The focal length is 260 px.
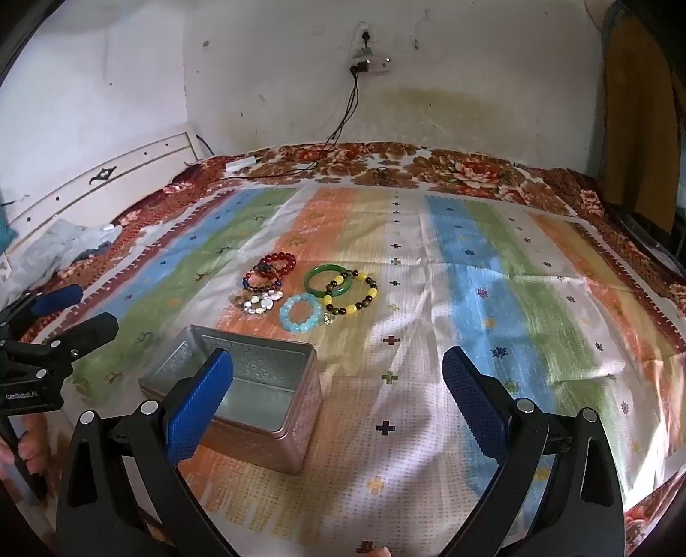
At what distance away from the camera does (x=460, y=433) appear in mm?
193

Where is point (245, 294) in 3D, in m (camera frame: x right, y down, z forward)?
(-0.148, 0.022, 0.385)

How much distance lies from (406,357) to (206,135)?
1465mm

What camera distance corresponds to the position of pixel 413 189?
0.774 meters

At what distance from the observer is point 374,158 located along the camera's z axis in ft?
3.188

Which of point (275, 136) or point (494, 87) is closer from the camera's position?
point (494, 87)

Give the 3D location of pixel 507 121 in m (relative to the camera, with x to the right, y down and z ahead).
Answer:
(0.711, -0.683, 0.807)

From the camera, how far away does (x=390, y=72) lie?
82.0cm

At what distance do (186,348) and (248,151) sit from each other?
1222 millimetres

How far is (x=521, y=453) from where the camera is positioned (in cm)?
4.4

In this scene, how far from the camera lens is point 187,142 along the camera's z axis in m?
1.075

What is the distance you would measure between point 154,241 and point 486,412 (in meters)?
0.751

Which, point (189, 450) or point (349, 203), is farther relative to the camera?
point (349, 203)

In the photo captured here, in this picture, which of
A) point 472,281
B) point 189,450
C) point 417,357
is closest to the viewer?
point 189,450

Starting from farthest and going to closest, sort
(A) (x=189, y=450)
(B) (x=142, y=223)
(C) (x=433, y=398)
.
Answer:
(B) (x=142, y=223) → (C) (x=433, y=398) → (A) (x=189, y=450)

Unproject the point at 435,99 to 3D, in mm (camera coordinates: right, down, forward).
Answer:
(388, -751, 849)

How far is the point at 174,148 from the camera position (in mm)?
1004

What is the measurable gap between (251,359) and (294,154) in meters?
1.038

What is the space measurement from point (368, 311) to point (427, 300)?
8.7cm

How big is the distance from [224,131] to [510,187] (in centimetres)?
134.2

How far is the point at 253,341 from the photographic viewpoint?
0.228 metres

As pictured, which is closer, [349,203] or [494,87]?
[349,203]

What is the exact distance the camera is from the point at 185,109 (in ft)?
3.373
